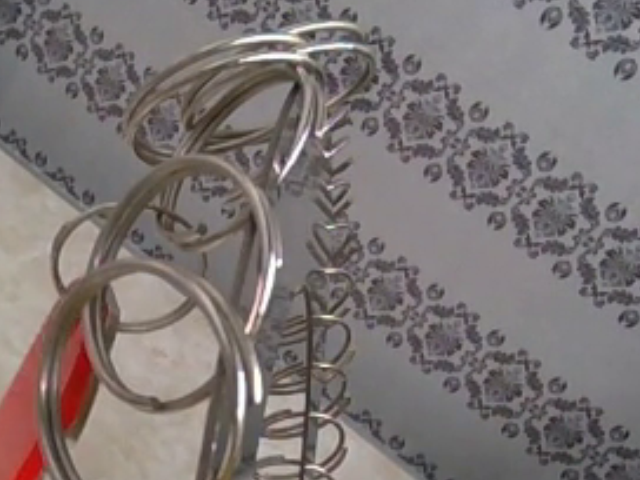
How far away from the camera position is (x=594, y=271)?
72.3cm

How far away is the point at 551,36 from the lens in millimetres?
686

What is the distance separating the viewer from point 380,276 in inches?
30.78

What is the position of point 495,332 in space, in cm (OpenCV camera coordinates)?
(13.6, 7.5, 76.2)

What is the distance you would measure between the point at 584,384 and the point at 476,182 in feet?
0.585

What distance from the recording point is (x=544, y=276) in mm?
737

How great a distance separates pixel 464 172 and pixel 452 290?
94 millimetres

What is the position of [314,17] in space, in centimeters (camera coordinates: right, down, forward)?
(-0.7, -16.7, 73.7)

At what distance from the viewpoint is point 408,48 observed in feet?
2.364

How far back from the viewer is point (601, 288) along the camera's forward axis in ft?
2.377

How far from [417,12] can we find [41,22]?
0.332 m

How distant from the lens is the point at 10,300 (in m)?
0.637

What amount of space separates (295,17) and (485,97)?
156 mm

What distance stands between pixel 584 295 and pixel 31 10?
0.519 m

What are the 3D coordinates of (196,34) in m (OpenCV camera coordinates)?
(-0.102, -0.167, 0.775)

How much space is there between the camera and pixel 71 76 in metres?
0.825

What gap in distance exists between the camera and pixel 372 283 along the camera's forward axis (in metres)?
0.785
